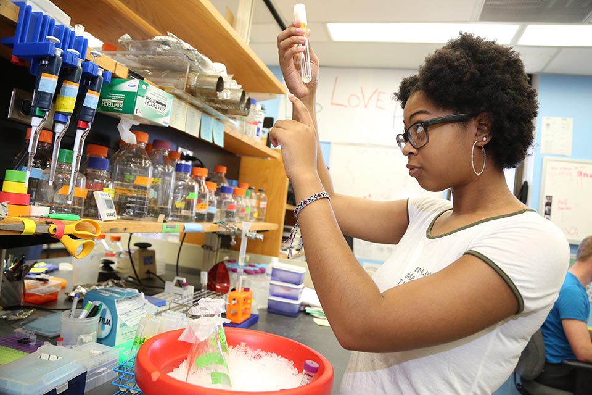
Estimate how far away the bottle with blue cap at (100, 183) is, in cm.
119.7
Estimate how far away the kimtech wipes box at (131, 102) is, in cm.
109.3
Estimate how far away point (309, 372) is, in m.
0.82
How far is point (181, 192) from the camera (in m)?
1.61
